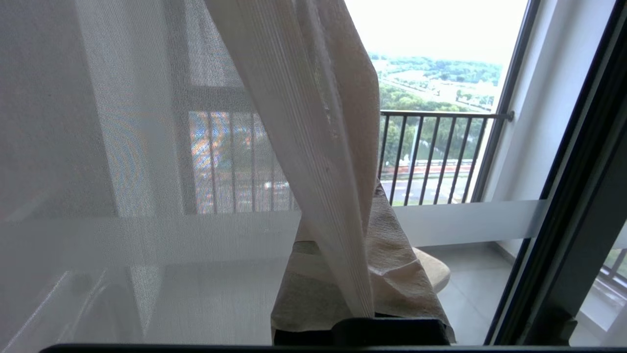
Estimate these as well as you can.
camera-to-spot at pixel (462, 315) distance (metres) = 1.85
